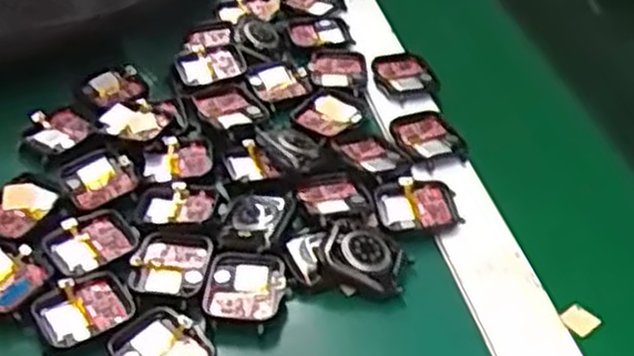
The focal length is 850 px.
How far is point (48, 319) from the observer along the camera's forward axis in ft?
1.30

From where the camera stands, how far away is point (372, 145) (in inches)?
19.79

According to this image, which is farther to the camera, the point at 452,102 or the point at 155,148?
the point at 452,102

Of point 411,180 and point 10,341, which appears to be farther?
point 411,180

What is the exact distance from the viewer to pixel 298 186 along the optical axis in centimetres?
46.9

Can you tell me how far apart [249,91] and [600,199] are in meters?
0.71

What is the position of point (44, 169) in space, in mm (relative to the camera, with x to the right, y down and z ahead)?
(-153, -5, 475)

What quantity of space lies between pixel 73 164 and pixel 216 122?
8.5 centimetres

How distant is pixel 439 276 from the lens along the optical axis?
42.7 cm

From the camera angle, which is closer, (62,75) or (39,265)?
(39,265)

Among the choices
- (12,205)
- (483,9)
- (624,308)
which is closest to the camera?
(12,205)

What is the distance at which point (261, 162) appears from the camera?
0.48 m

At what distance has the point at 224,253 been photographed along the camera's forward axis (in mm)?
426

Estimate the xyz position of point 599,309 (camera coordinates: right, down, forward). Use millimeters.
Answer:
(394, 184, 1179)

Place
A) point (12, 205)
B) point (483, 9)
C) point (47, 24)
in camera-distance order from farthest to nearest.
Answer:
point (483, 9), point (47, 24), point (12, 205)

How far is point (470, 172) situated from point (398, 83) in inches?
3.51

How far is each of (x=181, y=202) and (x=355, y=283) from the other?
109 millimetres

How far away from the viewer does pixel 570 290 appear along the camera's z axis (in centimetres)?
117.2

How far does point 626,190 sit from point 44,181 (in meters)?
0.83

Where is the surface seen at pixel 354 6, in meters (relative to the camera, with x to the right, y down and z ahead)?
(0.028, -0.129, 0.640)

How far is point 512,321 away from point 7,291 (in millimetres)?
245

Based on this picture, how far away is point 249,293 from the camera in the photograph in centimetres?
41.2

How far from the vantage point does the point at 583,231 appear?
1.13m
